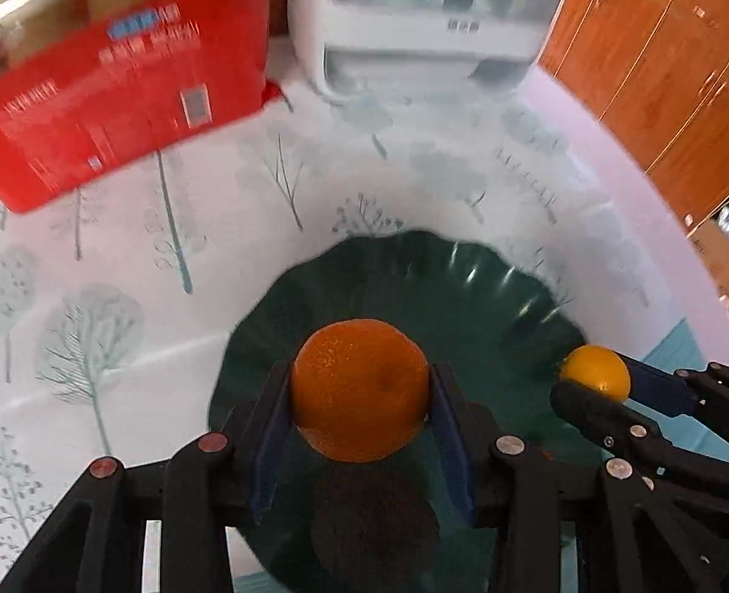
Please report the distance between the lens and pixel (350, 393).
roughly 101 millimeters
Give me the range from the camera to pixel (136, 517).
roughly 62 millimeters
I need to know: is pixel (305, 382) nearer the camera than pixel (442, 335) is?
yes
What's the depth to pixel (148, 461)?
roughly 185 millimeters
